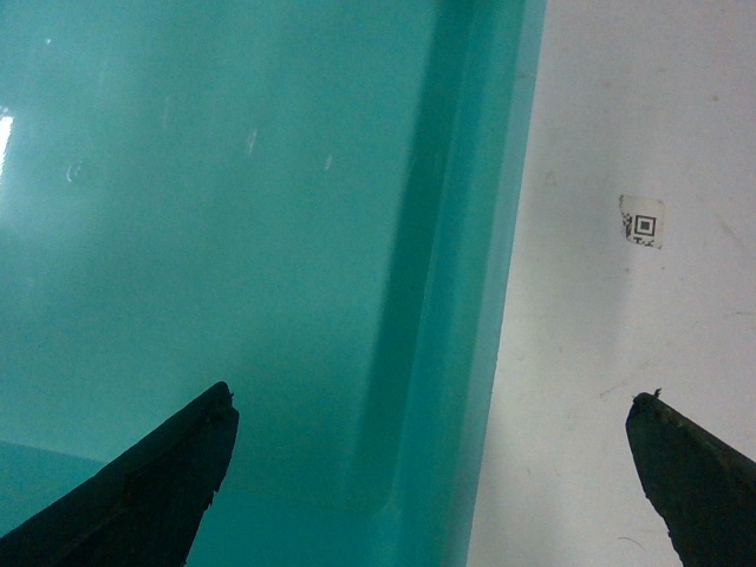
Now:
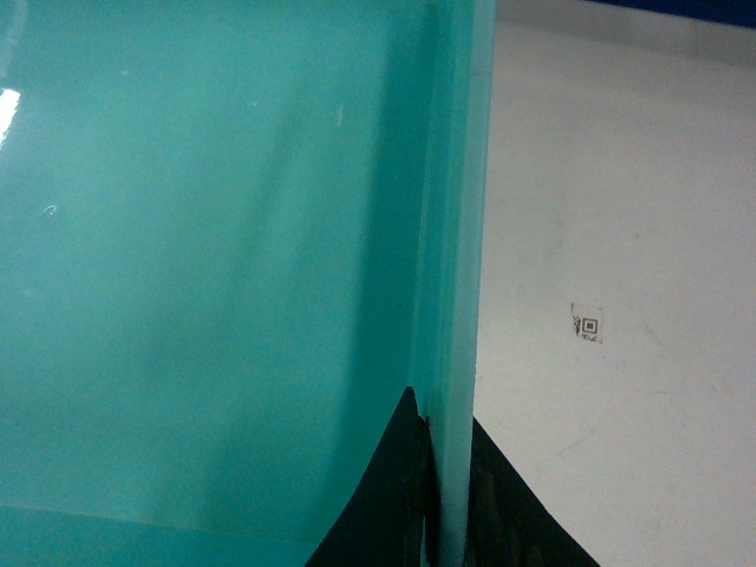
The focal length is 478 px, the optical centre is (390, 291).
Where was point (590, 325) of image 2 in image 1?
[645, 224]
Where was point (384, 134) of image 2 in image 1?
out of view
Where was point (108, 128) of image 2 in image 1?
out of view
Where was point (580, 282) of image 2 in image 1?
[633, 167]
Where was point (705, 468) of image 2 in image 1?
out of view
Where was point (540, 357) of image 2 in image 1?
[576, 269]
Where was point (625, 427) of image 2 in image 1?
[689, 359]
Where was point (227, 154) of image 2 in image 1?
out of view
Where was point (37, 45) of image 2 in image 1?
out of view
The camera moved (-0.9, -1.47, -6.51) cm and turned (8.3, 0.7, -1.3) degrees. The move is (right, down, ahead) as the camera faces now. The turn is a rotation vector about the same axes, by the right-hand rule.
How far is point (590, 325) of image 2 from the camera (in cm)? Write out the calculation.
In image 1: (645, 224)
Lens distortion: small
With the camera's turn undone = (645, 224) rotated by (-8.3, -0.7, 1.3) degrees = (636, 300)
Shift in x = 636 - 590 = 46 px
Pixels from centre = 636 - 390 = 246 px
Depth = (focal length * move right - pixels from centre * move ahead) / shift = (478 * (-0.9) - 246 * (-6.51)) / 46 = (-430.2 - (-1601.46)) / 46 = 1171.26 / 46 = 25.5 cm
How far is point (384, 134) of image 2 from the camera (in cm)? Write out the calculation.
In image 1: out of view, so can't triangulate
Depth: about 19.4 cm
